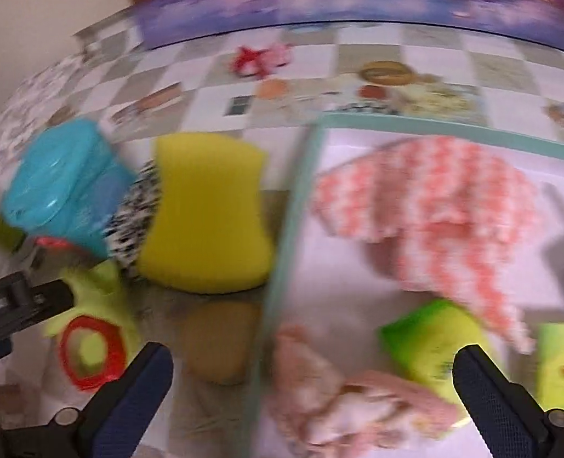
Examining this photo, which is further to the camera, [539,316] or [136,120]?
[136,120]

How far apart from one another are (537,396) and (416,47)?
0.315 metres

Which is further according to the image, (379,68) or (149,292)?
(379,68)

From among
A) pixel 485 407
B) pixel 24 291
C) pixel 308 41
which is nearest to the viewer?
pixel 485 407

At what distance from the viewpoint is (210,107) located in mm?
297

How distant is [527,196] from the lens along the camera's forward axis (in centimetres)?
15.9

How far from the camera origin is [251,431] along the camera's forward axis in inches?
5.65

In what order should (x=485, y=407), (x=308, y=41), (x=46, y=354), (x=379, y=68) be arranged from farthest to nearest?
(x=308, y=41), (x=379, y=68), (x=46, y=354), (x=485, y=407)

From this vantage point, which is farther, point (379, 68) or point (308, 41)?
point (308, 41)

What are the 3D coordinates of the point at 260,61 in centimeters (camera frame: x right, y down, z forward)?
(-2.3, -15.6, 28.5)

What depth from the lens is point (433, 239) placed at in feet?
0.475

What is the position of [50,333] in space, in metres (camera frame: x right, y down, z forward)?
(-0.187, 0.079, 0.213)

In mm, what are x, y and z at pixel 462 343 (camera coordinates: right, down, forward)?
(84, 54, 135)

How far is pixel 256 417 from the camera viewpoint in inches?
5.75

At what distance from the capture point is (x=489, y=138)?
0.619ft

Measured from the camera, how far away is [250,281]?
177 mm

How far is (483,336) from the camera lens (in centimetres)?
13.5

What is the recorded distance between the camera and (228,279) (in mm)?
174

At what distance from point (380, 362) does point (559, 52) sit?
39.6cm

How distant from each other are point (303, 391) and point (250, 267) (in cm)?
7.2

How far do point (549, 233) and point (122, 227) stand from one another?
0.286 meters

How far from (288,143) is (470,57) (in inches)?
8.21

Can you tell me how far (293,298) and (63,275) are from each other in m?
0.190
